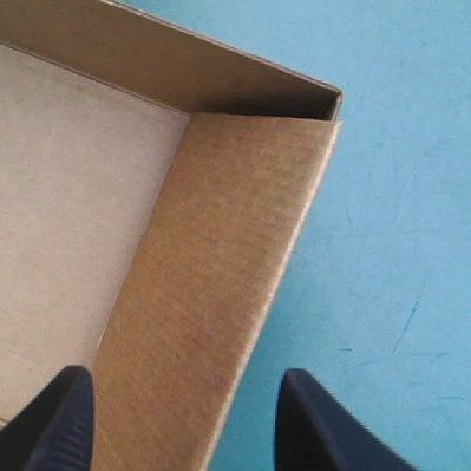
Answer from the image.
distance gripper fingertips→the box near <52, 183>? -> 0.190 metres.
